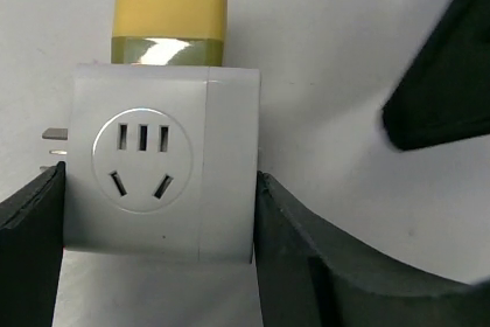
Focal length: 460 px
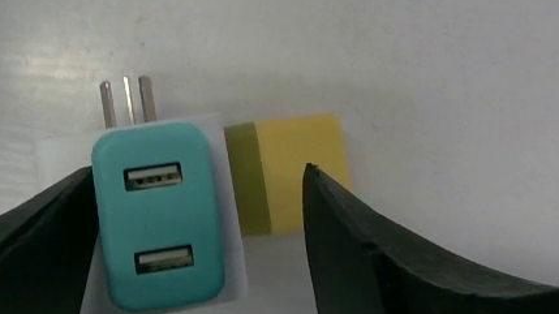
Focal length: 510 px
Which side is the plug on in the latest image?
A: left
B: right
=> A
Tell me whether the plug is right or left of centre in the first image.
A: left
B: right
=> A
